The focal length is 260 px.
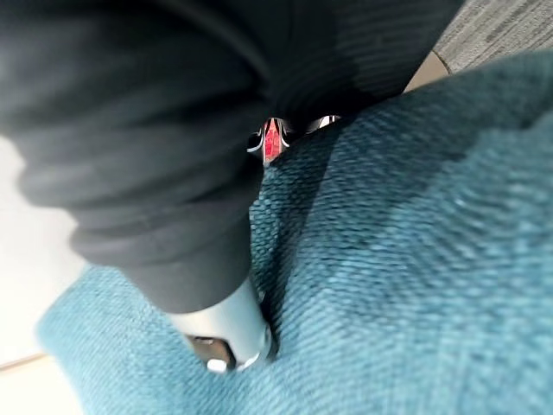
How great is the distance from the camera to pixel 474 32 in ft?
1.630

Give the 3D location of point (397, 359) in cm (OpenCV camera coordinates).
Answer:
(3.1, 3.5, 6.5)

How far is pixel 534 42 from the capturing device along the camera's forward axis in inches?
16.98

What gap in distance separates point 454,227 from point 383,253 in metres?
0.019

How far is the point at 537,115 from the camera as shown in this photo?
61 mm

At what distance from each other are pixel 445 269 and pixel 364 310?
2.4 centimetres

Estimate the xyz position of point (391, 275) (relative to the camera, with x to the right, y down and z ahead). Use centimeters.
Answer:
(3.4, 1.6, 7.4)

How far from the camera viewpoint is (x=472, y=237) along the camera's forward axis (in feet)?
0.205

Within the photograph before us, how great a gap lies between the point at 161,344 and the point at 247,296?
76mm

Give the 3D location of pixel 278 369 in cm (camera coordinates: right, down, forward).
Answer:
(0.3, 5.4, 9.4)

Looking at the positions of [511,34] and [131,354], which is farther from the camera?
[511,34]

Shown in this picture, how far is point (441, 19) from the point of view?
84 millimetres

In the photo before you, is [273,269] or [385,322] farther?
[273,269]

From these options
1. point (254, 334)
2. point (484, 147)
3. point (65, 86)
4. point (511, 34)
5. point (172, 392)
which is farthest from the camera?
point (511, 34)

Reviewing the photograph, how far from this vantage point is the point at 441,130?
0.255 feet

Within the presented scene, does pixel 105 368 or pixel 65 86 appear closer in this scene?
pixel 65 86

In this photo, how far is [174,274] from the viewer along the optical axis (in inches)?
2.61

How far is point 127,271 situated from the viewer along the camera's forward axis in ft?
0.215

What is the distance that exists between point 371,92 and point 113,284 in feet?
0.547

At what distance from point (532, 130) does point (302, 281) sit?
7.4 cm

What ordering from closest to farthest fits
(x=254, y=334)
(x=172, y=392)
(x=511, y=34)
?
(x=254, y=334)
(x=172, y=392)
(x=511, y=34)

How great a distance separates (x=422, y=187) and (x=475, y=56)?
0.629 meters

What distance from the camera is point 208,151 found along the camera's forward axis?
54 mm
